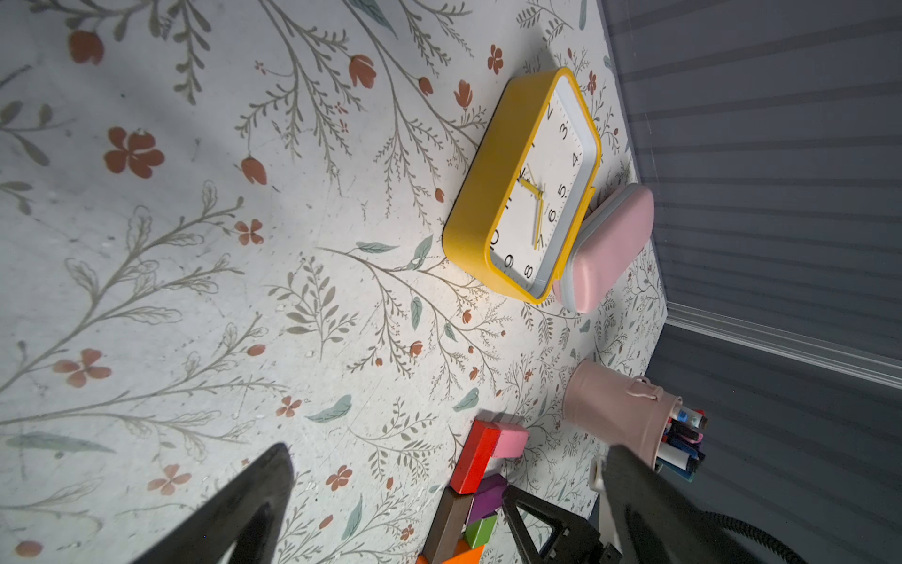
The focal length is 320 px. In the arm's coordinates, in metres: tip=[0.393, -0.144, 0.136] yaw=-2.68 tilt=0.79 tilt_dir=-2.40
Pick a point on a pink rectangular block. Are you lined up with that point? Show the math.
Pink rectangular block: at (515, 435)
Where the gripper would land if lowered straight down: (305, 336)
Gap right in the image ≈ 0.185 m
Gap up in the image ≈ -0.158 m
Image right, in the arm's axes = (cos(yaw), sin(yaw)) = (cos(-2.68), sin(-2.68)) = (-0.895, -0.445)
Image up, in the arm's axes = (-sin(yaw), cos(yaw)) = (0.445, -0.895)
Move = gap right · image right + gap up · image up = 0.185 · (-0.895, -0.445) + (-0.158) · (0.445, -0.895) = (-0.236, 0.059) m
Goal = tip + move = (0.393, -0.144) + (-0.236, 0.059) = (0.157, -0.085) m
Length of the move = √((-0.236)² + 0.059²) = 0.243 m
Lined up (within 0.02 m)? 0.243 ≥ 0.02, so no
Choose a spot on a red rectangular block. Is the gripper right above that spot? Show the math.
Red rectangular block: at (480, 443)
Where the gripper would land if lowered straight down: (305, 336)
Gap right in the image ≈ 0.134 m
Gap up in the image ≈ -0.137 m
Image right, in the arm's axes = (cos(yaw), sin(yaw)) = (cos(-2.68), sin(-2.68)) = (-0.895, -0.445)
Image up, in the arm's axes = (-sin(yaw), cos(yaw)) = (0.445, -0.895)
Move = gap right · image right + gap up · image up = 0.134 · (-0.895, -0.445) + (-0.137) · (0.445, -0.895) = (-0.181, 0.063) m
Goal = tip + move = (0.393, -0.144) + (-0.181, 0.063) = (0.212, -0.081) m
Length of the move = √((-0.181)² + 0.063²) = 0.192 m
Lined up (within 0.02 m)? 0.192 ≥ 0.02, so no
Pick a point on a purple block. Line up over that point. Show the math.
Purple block: at (486, 498)
Where the gripper would land if lowered straight down: (305, 336)
Gap right in the image ≈ 0.147 m
Gap up in the image ≈ -0.208 m
Image right, in the arm's axes = (cos(yaw), sin(yaw)) = (cos(-2.68), sin(-2.68)) = (-0.895, -0.445)
Image up, in the arm's axes = (-sin(yaw), cos(yaw)) = (0.445, -0.895)
Move = gap right · image right + gap up · image up = 0.147 · (-0.895, -0.445) + (-0.208) · (0.445, -0.895) = (-0.224, 0.121) m
Goal = tip + move = (0.393, -0.144) + (-0.224, 0.121) = (0.169, -0.023) m
Length of the move = √((-0.224)² + 0.121²) = 0.255 m
Lined up already (within 0.02 m)? 0.255 ≥ 0.02, so no
